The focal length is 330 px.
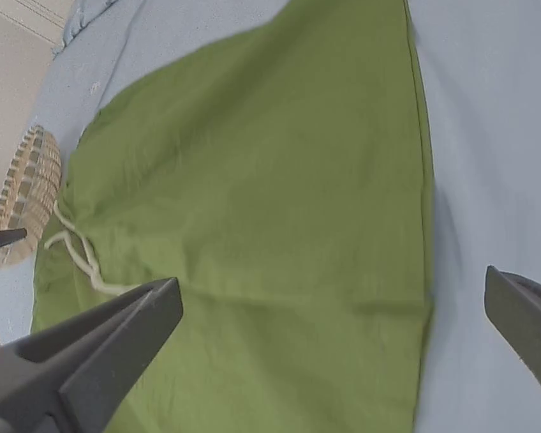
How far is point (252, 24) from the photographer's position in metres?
0.306

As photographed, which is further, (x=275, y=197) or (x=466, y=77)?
(x=275, y=197)

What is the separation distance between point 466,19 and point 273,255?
0.194m

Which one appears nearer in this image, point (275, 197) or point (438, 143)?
point (438, 143)

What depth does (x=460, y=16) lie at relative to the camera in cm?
16.5

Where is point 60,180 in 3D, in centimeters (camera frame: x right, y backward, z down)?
(-38.2, -56.3, -4.5)

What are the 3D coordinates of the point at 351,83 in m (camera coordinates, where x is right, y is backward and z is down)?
(0.054, -0.207, -0.089)

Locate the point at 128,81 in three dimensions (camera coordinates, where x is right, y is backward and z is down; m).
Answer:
(-0.233, -0.482, -0.201)

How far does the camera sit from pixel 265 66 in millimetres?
260

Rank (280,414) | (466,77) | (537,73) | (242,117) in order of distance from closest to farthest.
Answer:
(537,73) → (466,77) → (280,414) → (242,117)

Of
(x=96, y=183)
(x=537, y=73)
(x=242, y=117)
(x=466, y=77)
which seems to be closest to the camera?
(x=537, y=73)

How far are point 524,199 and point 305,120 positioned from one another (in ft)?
0.484

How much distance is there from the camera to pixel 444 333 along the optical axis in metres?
0.155

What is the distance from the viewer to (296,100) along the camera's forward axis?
9.20 inches

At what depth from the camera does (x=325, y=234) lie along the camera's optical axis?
185mm

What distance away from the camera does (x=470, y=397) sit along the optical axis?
142 mm

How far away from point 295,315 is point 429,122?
5.61 inches

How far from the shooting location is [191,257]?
0.770 ft

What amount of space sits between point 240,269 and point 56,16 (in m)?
2.338

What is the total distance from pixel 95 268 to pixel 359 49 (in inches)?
13.10

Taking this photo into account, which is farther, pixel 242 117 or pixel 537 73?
pixel 242 117

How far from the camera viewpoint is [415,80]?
18.0 centimetres

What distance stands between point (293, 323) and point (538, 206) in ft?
0.503
